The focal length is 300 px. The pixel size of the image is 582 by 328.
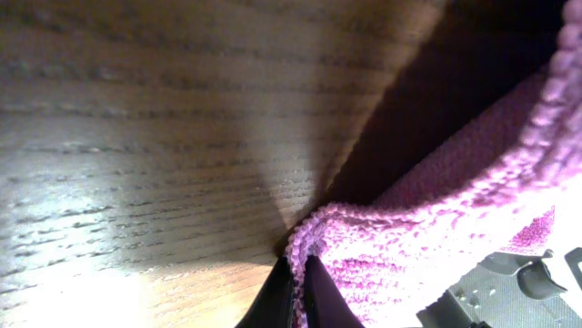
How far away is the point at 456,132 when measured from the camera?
8.4 centimetres

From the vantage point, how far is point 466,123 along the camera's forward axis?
3.27 inches

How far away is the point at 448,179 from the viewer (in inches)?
3.19

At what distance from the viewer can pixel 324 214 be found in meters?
0.081

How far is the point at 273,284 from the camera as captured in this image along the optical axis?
0.072 metres

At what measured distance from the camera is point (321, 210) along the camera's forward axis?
0.082 meters

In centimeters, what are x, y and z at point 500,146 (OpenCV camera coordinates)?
(5.3, -0.5, 7.5)

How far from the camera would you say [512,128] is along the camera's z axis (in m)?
0.073

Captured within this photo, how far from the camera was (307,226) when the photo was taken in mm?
82

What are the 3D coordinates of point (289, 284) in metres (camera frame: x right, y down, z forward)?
(-0.001, 0.030, 0.073)

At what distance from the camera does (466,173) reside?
79 millimetres
